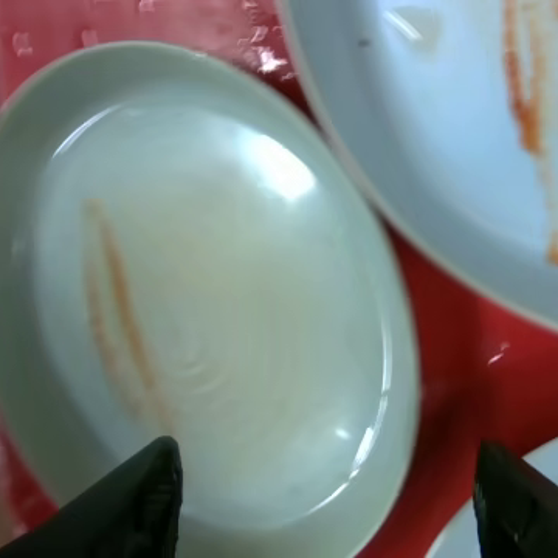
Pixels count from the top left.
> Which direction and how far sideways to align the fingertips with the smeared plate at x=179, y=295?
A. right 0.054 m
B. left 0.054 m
B.
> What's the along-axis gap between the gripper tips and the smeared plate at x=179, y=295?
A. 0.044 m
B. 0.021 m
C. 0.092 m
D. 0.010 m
C.
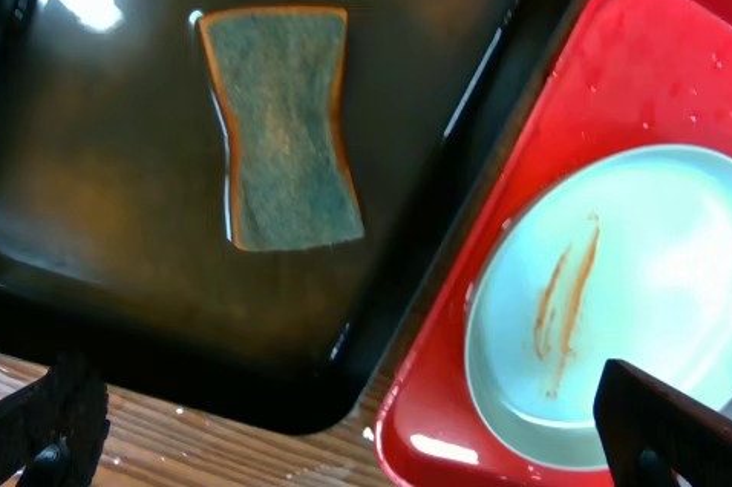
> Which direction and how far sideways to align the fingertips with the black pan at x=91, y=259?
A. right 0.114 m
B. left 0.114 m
B.
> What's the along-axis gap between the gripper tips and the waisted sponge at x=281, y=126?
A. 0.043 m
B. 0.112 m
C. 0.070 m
B.
